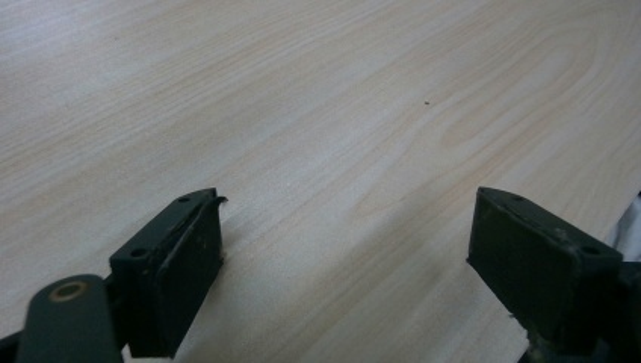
### Which object has the greater depth, the spot at (563,17) or the spot at (464,279)?
the spot at (563,17)

### Is the spot at (327,210) more distant from the camera than 30cm?
No

### How far from the camera would you say the spot at (333,223) is?
Somewhere near 14.4cm.

### Distance from camera: which is greater, the spot at (381,102) or the spot at (433,322)?
My answer is the spot at (381,102).

### How much is the distance from the spot at (563,17) to the spot at (464,279)?
approx 22.2cm

### How far is the spot at (74,56) from the spot at (433,322)?
I'd say 20.6cm.

### Estimate the distance that separates the spot at (381,102) and the spot at (327,210).
Somewhere around 7.1cm.

